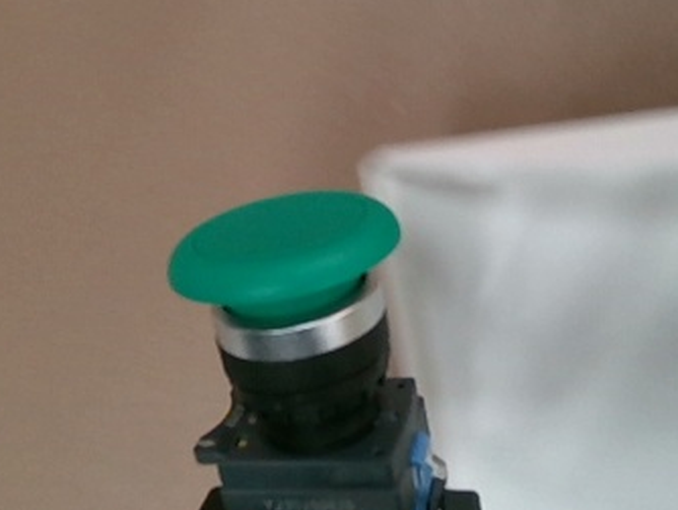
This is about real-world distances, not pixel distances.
Q: How far would I have to move to get from point x=624, y=299 to point x=27, y=466 in a straight line?
A: 30.0cm
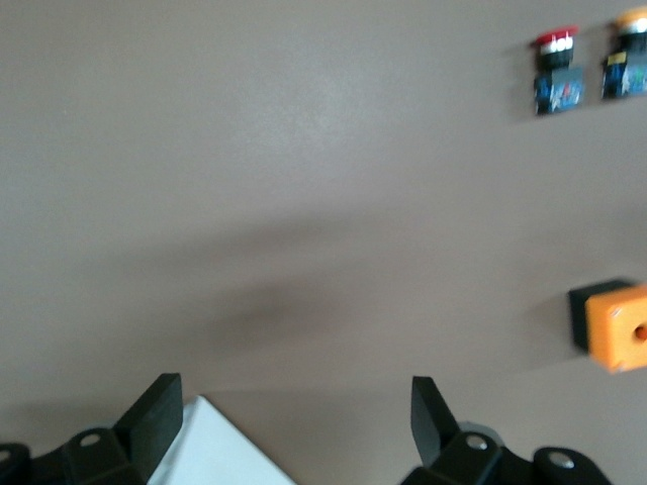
Q: How far would I have to move to get from point x=268, y=461 to point x=144, y=123 in a straight line?
A: 41.0cm
